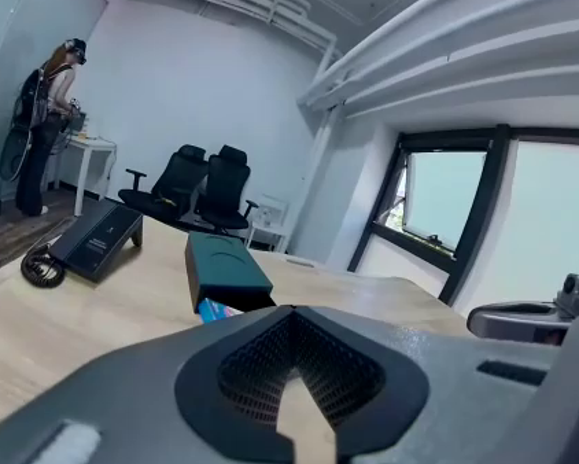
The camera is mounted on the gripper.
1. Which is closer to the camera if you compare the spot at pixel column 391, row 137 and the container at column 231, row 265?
container at column 231, row 265
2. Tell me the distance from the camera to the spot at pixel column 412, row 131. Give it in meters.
1.48
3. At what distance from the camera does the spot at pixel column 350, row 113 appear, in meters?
2.05
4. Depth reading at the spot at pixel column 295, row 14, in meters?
1.54
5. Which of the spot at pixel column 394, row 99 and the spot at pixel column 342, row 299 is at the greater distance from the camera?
spot at pixel column 394, row 99
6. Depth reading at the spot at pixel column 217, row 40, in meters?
1.84
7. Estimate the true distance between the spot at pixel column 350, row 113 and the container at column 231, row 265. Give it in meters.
2.28
